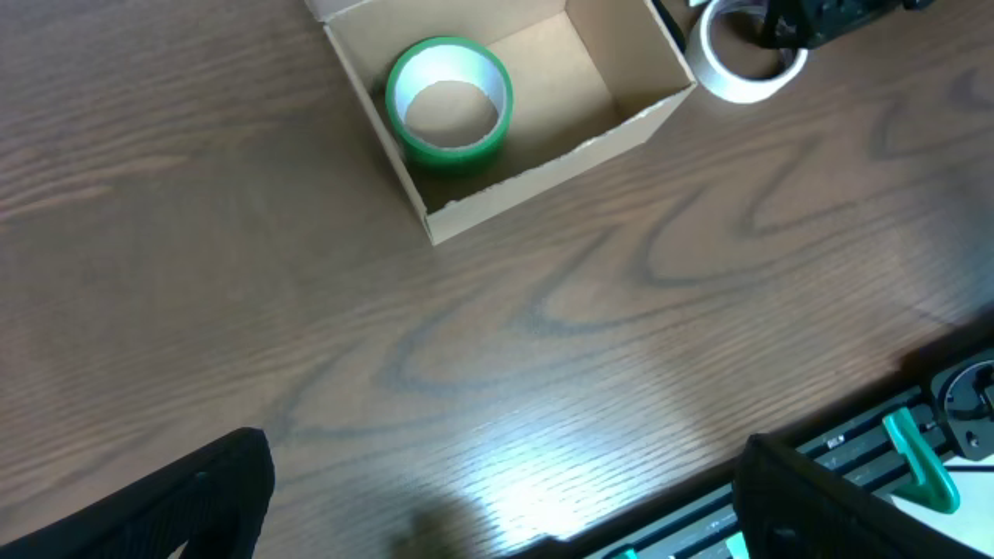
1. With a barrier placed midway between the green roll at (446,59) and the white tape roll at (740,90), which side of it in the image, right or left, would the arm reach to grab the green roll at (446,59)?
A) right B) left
B)
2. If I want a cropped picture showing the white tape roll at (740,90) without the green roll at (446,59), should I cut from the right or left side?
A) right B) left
B)
